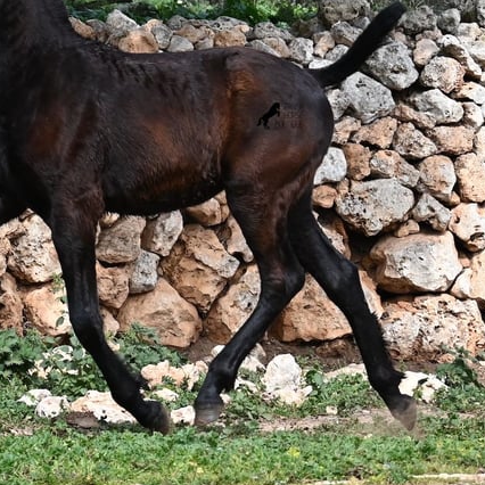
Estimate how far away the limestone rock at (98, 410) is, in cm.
1223.4
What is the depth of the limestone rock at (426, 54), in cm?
1807.8
